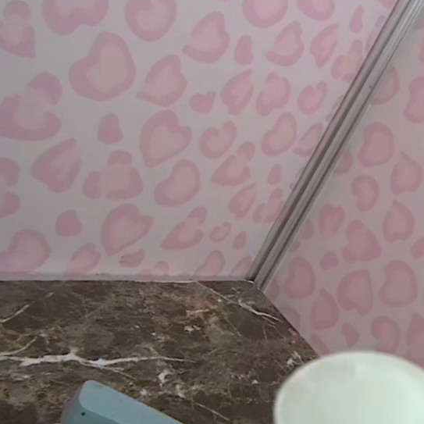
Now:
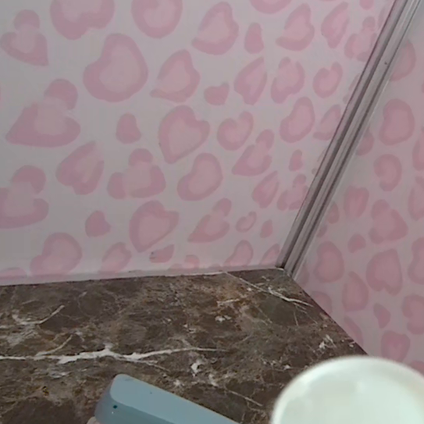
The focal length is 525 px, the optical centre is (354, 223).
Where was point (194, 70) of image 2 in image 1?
[182, 76]
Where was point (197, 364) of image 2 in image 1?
[164, 373]
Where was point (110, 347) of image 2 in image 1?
[75, 352]
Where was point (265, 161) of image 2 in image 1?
[244, 172]
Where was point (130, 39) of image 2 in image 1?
[121, 39]
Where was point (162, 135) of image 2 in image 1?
[143, 138]
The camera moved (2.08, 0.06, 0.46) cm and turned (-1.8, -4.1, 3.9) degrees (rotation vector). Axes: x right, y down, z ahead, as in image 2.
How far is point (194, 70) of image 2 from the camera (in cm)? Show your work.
In image 1: (182, 76)
Lens distortion: small, but non-square pixels can throw off triangulation
Estimated depth ≈ 65.6 cm
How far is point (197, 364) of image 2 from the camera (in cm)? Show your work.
In image 1: (164, 373)
Lens distortion: small, but non-square pixels can throw off triangulation
Estimated depth ≈ 61.4 cm
